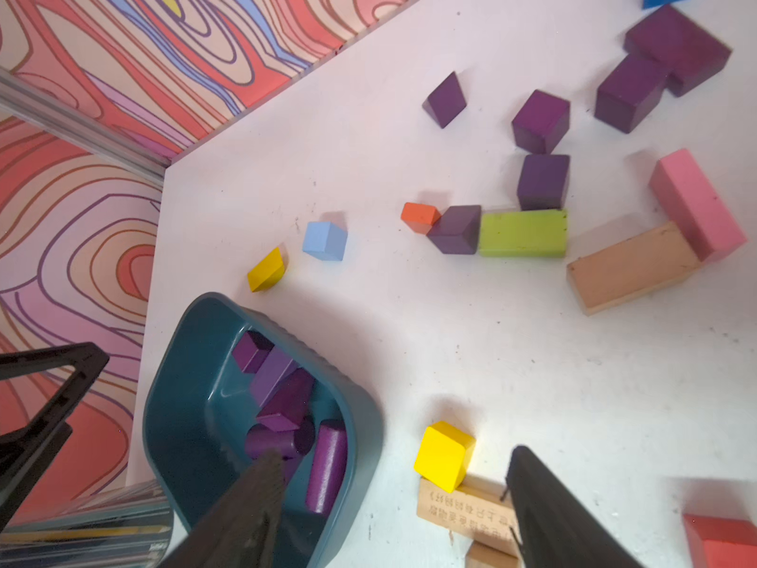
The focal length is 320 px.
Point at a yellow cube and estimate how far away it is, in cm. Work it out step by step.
Location: (444, 457)
Endpoints: (421, 443), (467, 468)
Size in the image = sqrt((467 - 421)**2 + (468 - 443)**2) = 52 px
Real size ~ 3.5 cm
Distance = focal length * real size / size in the image = 320 * 3.5 / 52 = 21.5 cm
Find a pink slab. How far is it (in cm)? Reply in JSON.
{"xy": [697, 204], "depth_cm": 18.4}
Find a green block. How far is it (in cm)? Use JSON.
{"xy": [522, 233], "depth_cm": 24.0}
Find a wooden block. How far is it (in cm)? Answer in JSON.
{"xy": [468, 512], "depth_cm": 21.8}
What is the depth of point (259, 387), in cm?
32.6
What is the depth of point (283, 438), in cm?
28.5
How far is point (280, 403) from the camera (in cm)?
28.6
